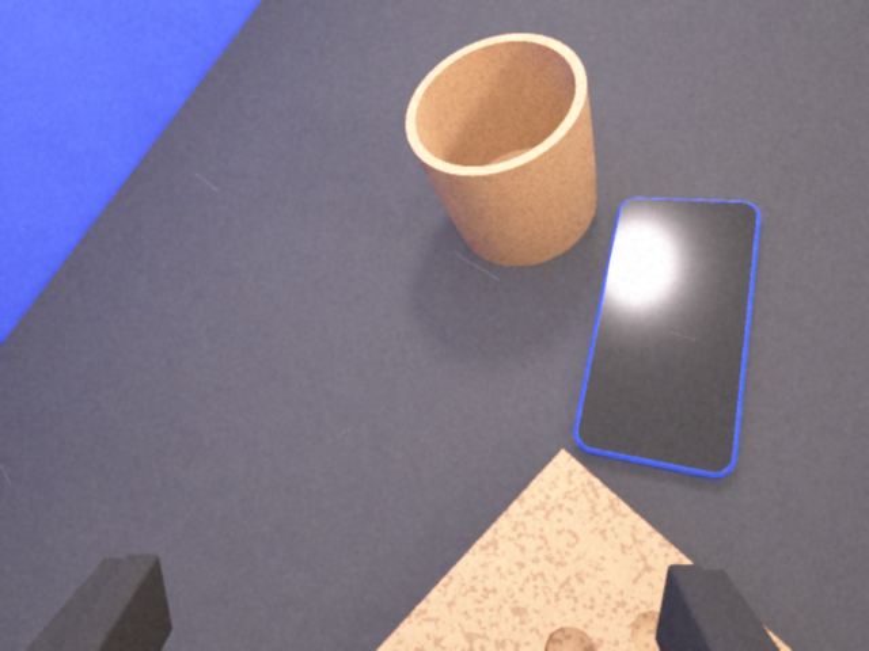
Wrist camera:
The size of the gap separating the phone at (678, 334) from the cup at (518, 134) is 0.014m.
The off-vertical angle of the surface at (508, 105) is 1 deg.
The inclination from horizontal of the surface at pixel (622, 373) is 0 deg.
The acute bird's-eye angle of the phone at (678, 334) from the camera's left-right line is 73 deg.
